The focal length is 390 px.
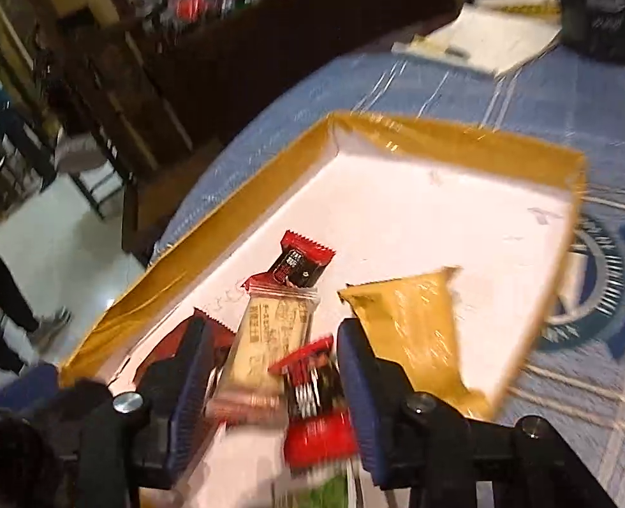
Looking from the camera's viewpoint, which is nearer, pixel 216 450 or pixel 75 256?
pixel 216 450

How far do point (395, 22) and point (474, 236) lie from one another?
4.617 feet

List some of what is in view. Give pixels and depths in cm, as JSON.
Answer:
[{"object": "beige bar", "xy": [272, 337], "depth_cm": 21.3}, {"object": "box", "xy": [444, 136], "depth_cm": 27.7}, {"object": "gold packet", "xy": [419, 337], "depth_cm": 17.4}]

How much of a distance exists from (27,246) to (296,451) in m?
3.10

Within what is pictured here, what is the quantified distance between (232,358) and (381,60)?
0.47m

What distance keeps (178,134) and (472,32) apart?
100.8cm

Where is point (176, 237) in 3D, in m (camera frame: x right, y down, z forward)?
(-0.128, -0.015, 0.358)

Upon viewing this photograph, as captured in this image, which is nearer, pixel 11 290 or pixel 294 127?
pixel 294 127

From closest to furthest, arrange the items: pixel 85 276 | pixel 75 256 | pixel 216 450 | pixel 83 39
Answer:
pixel 216 450 → pixel 83 39 → pixel 85 276 → pixel 75 256

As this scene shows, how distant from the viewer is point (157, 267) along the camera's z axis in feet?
0.85

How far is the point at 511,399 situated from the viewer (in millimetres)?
166

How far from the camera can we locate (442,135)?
0.28m

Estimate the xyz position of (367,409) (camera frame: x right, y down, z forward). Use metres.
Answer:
(0.013, 0.035, 0.084)

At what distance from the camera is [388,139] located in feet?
1.03

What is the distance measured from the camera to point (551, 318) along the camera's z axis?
18.7 cm

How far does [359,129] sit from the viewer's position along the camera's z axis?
12.87 inches

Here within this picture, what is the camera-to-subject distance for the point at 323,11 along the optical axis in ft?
3.87

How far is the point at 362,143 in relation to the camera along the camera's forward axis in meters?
0.33
